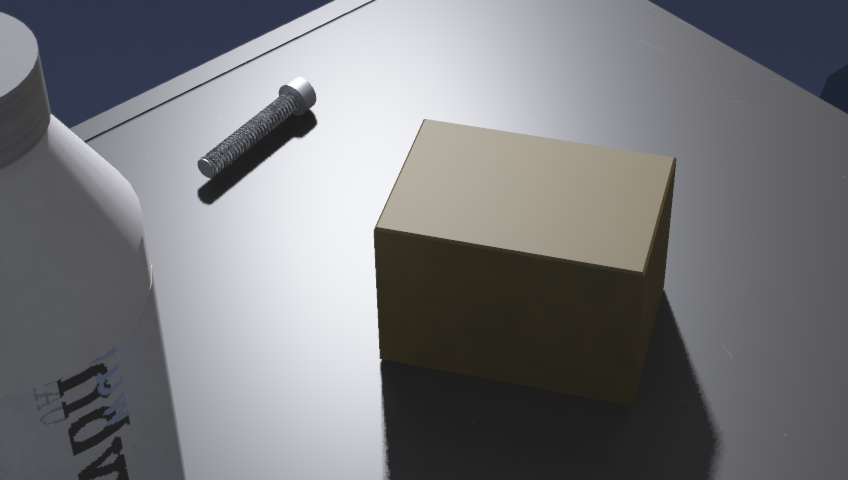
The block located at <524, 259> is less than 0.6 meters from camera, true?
yes
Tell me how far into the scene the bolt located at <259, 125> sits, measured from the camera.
0.458 meters
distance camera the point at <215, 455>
0.381 meters
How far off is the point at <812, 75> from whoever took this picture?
3.050 meters
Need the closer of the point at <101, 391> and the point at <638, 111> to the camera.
the point at <101, 391>
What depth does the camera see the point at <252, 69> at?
0.488 meters
